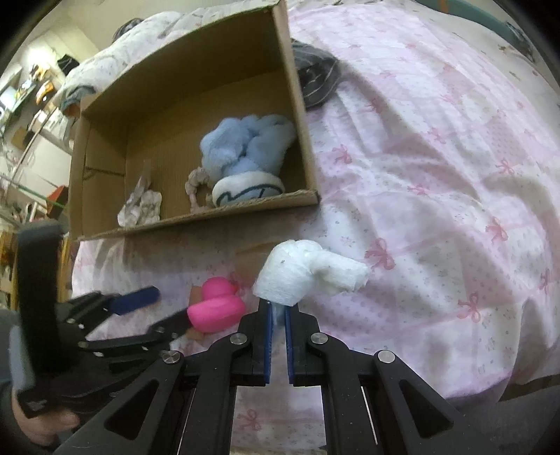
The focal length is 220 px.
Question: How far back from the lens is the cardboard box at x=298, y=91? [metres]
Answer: 0.106

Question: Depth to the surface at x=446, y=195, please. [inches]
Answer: 6.2

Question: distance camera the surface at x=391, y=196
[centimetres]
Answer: 16.3

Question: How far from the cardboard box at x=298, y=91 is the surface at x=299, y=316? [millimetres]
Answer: 125

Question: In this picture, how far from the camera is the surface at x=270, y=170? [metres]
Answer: 0.184

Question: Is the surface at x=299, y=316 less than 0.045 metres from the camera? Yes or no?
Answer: no

